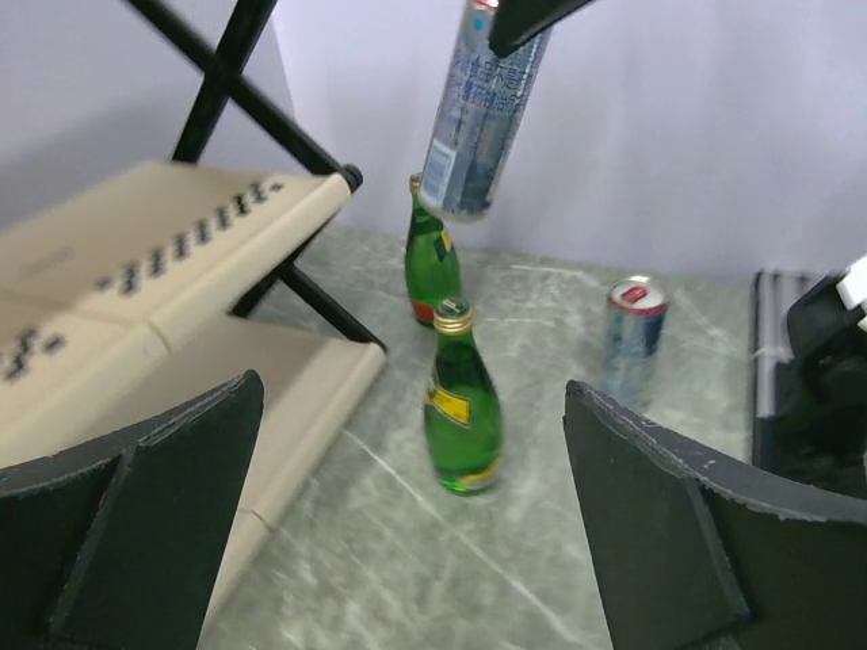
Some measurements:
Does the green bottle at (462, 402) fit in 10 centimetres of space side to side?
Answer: yes
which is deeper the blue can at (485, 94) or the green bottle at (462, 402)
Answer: the green bottle
